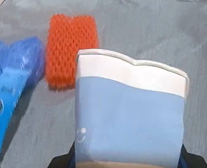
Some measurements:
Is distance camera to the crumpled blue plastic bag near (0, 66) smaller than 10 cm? nope
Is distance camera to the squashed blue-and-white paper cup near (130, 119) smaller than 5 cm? nope
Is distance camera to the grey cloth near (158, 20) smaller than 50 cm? yep
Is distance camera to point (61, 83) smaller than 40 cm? yep
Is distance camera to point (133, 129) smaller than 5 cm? nope
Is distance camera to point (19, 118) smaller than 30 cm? yep
